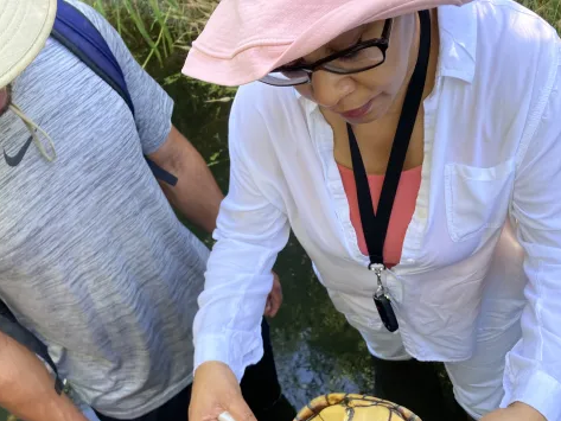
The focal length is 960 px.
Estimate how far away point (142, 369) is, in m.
1.49
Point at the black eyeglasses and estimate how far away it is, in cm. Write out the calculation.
Position in the image: (336, 62)
Edges: (262, 82), (387, 45)
Apparent span = √((387 - 262)² + (82 - 45)²) = 130 px
Real span ≈ 13.0 cm
Distance = focal length × real span / apparent span = 960 × 13.0 / 130 = 96.0 cm
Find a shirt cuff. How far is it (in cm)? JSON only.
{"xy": [539, 396], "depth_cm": 106.9}
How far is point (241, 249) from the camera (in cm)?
126.2
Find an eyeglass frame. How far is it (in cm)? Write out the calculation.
Position in the image: (340, 53)
Edges: (265, 83), (389, 39)
Apparent span = √((389 - 265)² + (83 - 39)²) = 132 px
Real span ≈ 13.1 cm
Distance = focal length × real span / apparent span = 960 × 13.1 / 132 = 95.3 cm
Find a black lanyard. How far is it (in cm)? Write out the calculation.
Position in the image: (393, 174)
Edges: (386, 326), (421, 11)
Apparent span = √((421 - 386)² + (326 - 11)²) = 317 px
Real span ≈ 38.2 cm
Distance = focal length × real span / apparent span = 960 × 38.2 / 317 = 115.7 cm
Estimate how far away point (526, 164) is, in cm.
107.0
